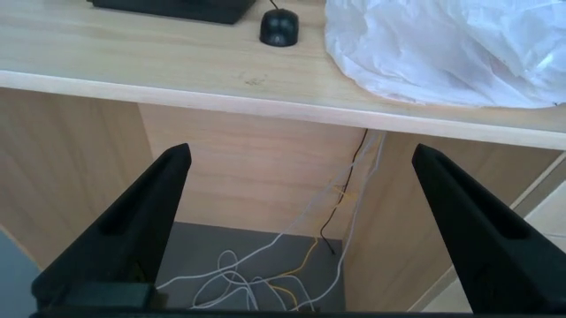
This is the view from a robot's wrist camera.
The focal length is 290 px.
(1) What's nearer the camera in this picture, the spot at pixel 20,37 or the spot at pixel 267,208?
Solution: The spot at pixel 20,37.
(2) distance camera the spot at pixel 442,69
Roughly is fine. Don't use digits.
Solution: Twenty-seven centimetres.
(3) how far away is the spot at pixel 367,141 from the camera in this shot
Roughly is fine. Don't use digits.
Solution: Eighty-five centimetres.
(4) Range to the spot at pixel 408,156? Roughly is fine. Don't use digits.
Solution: Sixty-seven centimetres.
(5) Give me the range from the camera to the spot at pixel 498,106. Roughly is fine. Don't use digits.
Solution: Twenty-eight centimetres.
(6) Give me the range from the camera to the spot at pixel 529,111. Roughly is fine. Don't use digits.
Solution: Thirty centimetres.
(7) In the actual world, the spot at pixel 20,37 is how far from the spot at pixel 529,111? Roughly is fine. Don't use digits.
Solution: Fifty-three centimetres.
